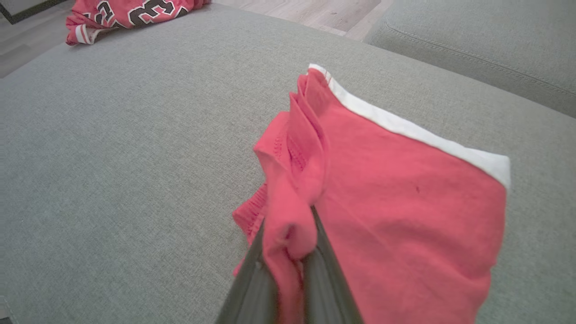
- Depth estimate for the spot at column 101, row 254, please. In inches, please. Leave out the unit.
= 6.5
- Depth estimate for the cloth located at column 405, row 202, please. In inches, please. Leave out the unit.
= 5.0
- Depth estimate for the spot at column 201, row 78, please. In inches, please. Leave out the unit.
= 9.9
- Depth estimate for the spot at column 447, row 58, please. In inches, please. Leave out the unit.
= 14.8
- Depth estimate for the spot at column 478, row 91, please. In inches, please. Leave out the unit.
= 9.8
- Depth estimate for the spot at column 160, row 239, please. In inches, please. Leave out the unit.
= 6.4
